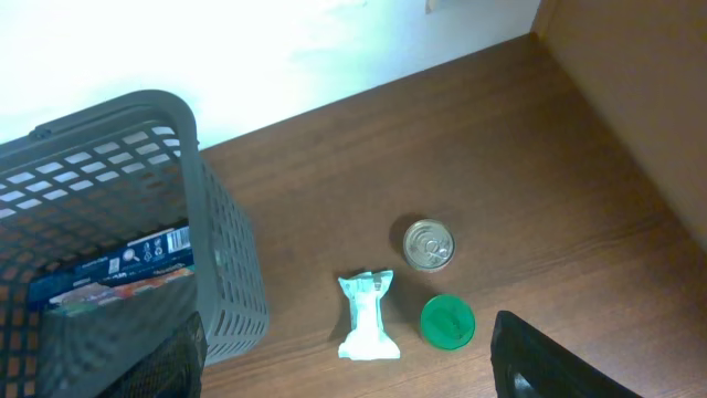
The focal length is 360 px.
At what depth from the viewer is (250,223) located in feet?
1.93

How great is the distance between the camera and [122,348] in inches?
21.05

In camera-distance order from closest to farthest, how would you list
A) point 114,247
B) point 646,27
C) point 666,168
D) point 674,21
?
1. point 674,21
2. point 646,27
3. point 666,168
4. point 114,247

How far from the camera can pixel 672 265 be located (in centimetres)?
50.0

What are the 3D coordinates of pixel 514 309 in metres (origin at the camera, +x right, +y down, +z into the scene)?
(0.233, 0.158, 0.507)

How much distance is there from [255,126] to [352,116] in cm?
18.8

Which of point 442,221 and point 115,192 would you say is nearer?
point 115,192

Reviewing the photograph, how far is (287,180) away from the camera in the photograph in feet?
2.10

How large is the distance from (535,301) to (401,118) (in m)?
0.37

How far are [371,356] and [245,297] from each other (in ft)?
0.62

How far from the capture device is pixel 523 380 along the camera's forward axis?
79mm

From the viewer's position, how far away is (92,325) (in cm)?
55.5

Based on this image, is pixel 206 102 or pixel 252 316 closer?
pixel 252 316

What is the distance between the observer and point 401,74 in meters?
0.69

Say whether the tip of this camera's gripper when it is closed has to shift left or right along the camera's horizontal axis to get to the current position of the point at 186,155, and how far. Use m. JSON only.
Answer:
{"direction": "left", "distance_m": 0.161}

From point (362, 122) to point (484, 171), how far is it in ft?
0.77

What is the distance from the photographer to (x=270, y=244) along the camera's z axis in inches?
23.46

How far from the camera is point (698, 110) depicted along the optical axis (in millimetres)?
450

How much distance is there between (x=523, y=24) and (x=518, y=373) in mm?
756

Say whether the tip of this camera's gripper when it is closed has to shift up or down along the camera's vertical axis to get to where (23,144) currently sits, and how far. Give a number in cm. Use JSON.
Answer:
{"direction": "up", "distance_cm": 9.4}

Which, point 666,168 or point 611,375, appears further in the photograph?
point 666,168

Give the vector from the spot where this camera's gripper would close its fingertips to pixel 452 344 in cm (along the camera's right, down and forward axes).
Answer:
(12.2, 14.0, 33.1)

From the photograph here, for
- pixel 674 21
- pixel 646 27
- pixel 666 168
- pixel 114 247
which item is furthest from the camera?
pixel 114 247

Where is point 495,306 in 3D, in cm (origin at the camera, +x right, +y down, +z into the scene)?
(20.8, 15.6, 51.1)

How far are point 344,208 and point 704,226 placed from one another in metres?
0.51

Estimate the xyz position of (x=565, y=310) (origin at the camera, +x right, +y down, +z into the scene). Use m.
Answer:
(0.300, 0.157, 0.497)

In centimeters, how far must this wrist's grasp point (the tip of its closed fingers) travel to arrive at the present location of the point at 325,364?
46.5
